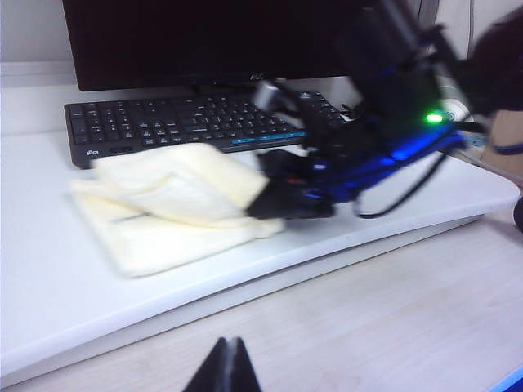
Depth-wise, along the approach, the cloth at pixel 167,205 lies in front of the fingers by 230 mm.
The TCP must translate sideways to align with the cloth at pixel 167,205, by 86 mm left.
